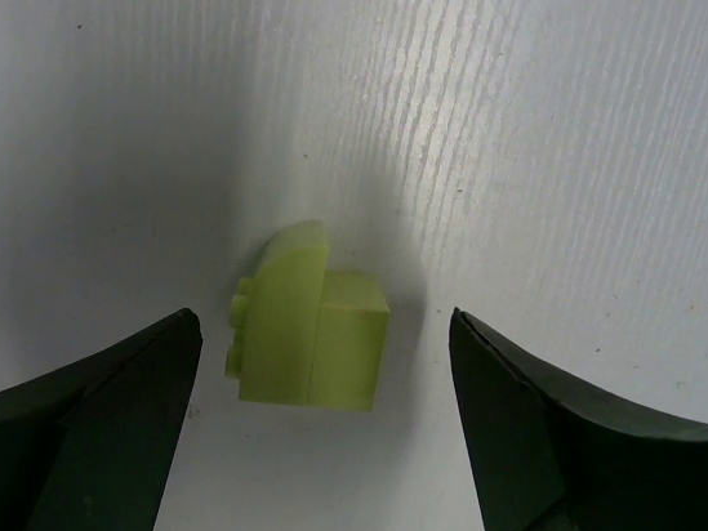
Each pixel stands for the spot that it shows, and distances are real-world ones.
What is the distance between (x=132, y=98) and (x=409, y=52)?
3.22 inches

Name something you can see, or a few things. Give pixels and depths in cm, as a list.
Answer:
- white table [551,103]: 15.6 cm
- lone lego brick [310,335]: 13.6 cm

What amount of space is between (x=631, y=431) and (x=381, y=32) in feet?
0.405

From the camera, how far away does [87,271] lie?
0.157 metres

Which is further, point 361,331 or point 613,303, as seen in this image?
point 613,303

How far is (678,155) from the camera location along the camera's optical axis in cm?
16.5

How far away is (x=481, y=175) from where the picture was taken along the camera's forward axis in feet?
0.527

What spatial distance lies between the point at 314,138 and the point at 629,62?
10.0 centimetres

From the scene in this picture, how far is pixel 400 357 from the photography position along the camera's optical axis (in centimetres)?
17.7

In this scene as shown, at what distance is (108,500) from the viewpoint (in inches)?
3.60

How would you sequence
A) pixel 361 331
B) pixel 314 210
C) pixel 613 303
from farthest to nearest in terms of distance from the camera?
pixel 613 303
pixel 314 210
pixel 361 331

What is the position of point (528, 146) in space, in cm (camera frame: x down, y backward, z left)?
(-3.8, -15.9, -5.5)

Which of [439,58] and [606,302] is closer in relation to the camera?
[439,58]

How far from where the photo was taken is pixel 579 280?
0.175 m

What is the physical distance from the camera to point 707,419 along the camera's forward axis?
0.650 feet

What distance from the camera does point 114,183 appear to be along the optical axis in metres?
0.150

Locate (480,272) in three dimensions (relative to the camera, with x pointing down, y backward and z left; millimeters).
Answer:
(2, -170, -42)

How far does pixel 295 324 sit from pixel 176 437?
4.2 centimetres
